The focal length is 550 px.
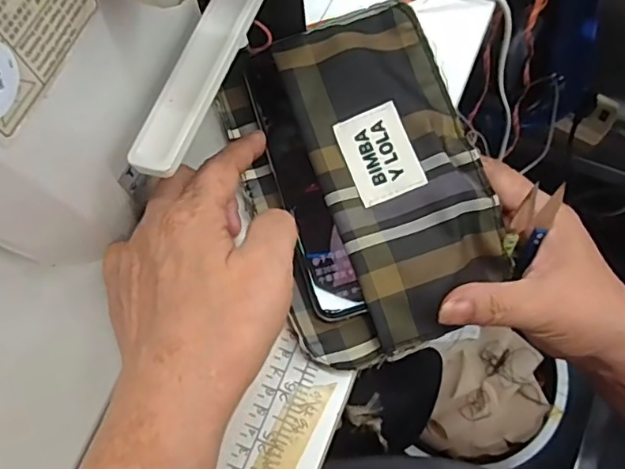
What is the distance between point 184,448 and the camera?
19.3 centimetres

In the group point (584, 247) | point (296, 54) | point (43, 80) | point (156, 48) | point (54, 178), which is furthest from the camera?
point (296, 54)

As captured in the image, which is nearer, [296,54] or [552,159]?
[296,54]

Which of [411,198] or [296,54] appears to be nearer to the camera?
[411,198]

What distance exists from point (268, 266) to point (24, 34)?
0.114m

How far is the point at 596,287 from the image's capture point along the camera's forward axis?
283mm

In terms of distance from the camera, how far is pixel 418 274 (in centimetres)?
27.5

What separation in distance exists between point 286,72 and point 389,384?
0.284m

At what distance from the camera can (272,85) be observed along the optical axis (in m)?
0.312

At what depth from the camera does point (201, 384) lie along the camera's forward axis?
0.200 m

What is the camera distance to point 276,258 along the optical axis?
22.3 centimetres

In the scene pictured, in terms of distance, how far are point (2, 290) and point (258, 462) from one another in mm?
163

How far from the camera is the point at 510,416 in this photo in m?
0.736

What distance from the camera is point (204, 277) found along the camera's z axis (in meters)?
0.216

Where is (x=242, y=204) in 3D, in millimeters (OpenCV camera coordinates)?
(-37, -16, 297)

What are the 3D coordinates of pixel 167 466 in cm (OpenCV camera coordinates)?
(-5.0, 8.0, 18.9)

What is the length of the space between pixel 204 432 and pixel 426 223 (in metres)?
0.146

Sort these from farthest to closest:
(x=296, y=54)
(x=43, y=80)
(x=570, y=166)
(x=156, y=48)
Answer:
1. (x=570, y=166)
2. (x=296, y=54)
3. (x=156, y=48)
4. (x=43, y=80)

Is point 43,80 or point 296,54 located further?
point 296,54

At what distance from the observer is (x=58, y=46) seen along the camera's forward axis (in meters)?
0.197

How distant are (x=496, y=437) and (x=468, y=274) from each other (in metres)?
0.531

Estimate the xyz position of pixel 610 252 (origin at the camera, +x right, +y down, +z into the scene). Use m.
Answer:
(0.507, 0.032, 0.926)

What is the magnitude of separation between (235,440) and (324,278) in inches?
3.51
